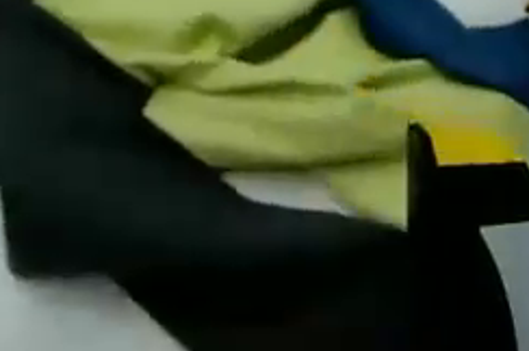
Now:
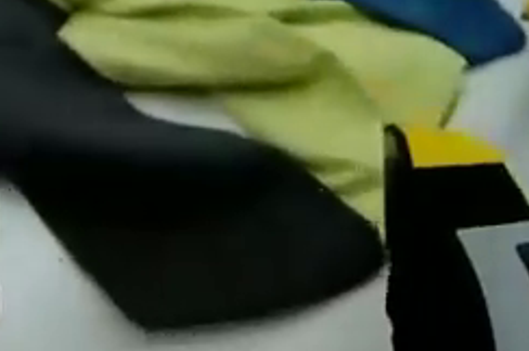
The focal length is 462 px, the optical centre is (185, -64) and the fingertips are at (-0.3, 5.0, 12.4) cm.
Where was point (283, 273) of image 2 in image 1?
[397, 342]
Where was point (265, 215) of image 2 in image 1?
[379, 290]
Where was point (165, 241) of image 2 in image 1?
[287, 329]
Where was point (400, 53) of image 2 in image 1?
[476, 112]
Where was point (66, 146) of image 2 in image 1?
[165, 237]
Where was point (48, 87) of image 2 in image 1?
[138, 172]
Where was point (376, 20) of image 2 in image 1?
[452, 79]
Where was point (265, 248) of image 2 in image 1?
[380, 322]
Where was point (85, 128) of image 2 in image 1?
[184, 218]
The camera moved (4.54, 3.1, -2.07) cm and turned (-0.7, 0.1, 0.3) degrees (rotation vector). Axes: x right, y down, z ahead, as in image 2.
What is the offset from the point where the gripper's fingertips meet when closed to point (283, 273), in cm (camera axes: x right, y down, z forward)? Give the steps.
Same point in image 1: (397, 342)
Lens distortion: too large to triangulate
Estimated depth ≈ 13.2 cm
Right of the camera ≈ 3.5 cm
Down from the camera ≈ 12.3 cm
From the fingertips = (right, down, depth) − fingertips = (3.5, 12.3, 13.2) − (-0.3, 5.0, 12.4) = (3.8, 7.3, 0.8) cm
Would closing now pinch that exact spot? no
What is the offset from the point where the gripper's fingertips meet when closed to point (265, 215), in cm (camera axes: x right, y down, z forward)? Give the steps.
Same point in image 1: (379, 290)
Lens distortion: too large to triangulate
Estimated depth ≈ 15.1 cm
Right of the camera ≈ 3.0 cm
Down from the camera ≈ 10.7 cm
From the fingertips = (right, down, depth) − fingertips = (3.0, 10.7, 15.1) − (-0.3, 5.0, 12.4) = (3.3, 5.7, 2.7) cm
Would closing now pinch that exact spot? no
